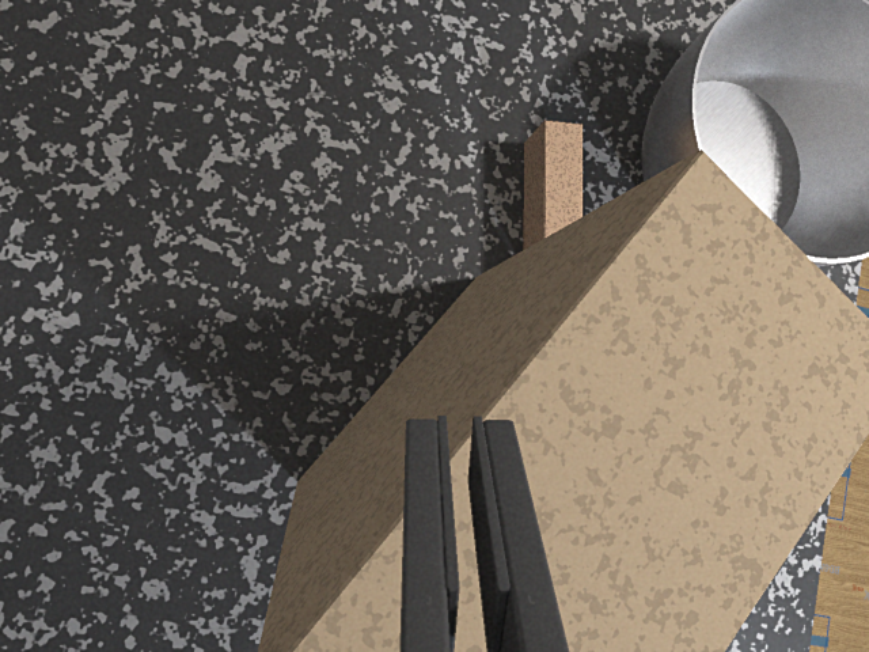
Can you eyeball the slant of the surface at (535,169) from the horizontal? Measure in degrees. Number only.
90
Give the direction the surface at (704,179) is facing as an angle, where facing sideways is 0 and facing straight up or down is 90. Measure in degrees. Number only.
90
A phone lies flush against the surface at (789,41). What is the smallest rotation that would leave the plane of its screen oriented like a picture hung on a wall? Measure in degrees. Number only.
12
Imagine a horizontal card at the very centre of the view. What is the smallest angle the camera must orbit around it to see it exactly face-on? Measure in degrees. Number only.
12
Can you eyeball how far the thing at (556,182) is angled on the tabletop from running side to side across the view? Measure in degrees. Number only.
89
